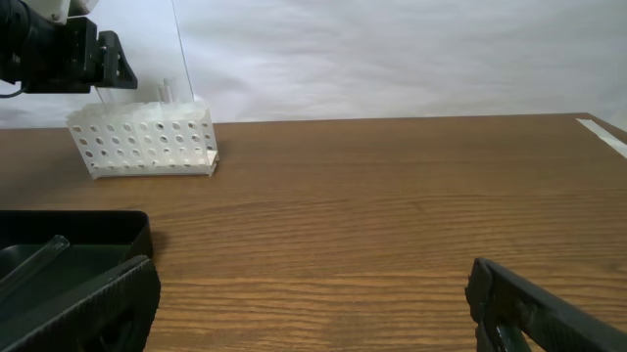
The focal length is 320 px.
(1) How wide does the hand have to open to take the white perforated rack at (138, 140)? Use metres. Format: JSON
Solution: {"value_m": 0.10}
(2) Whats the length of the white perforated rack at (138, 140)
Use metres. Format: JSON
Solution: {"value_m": 0.19}
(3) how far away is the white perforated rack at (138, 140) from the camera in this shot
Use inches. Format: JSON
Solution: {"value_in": 17}
